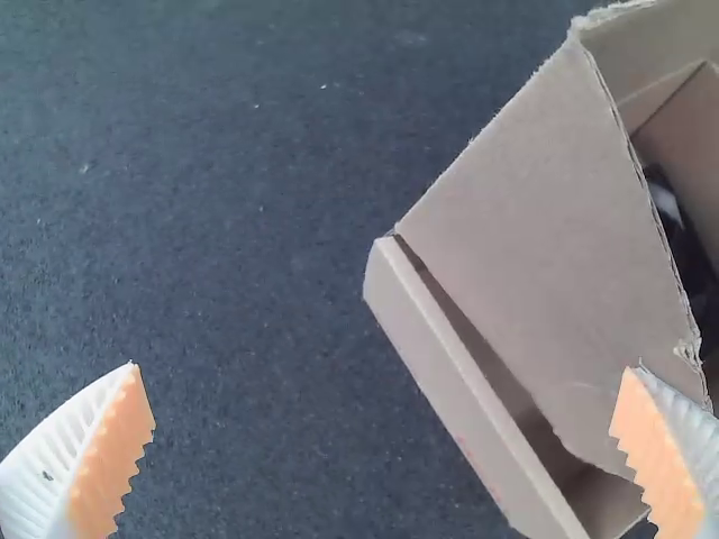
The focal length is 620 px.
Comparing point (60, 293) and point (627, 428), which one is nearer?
point (627, 428)

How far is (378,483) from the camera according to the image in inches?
10.07

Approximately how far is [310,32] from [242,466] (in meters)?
0.220

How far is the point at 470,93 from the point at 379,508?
0.206 meters

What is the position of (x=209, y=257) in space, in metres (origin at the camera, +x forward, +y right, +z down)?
(0.271, -0.081, -0.010)

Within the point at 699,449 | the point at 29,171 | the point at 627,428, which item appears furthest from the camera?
the point at 29,171

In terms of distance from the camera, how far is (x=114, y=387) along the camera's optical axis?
0.112 metres

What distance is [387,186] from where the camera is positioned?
287mm

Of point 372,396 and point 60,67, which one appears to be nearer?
point 372,396

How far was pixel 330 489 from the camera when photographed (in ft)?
0.831

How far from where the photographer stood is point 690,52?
0.642 ft

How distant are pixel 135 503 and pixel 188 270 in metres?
0.112

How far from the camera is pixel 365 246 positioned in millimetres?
280

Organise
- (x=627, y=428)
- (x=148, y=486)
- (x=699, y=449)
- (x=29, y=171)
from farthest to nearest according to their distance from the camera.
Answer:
(x=29, y=171) → (x=148, y=486) → (x=627, y=428) → (x=699, y=449)

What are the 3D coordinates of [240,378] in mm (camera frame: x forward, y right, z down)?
(260, -64, 43)

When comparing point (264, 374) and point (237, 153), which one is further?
point (237, 153)

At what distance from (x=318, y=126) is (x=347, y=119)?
0.015m

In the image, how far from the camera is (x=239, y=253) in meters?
0.273

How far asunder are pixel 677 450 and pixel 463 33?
27.4 cm

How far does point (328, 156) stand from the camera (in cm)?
28.8

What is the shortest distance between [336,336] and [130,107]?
16.0 centimetres

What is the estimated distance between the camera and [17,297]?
256 millimetres

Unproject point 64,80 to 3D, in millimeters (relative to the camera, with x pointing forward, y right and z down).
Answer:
(285, -182, -113)
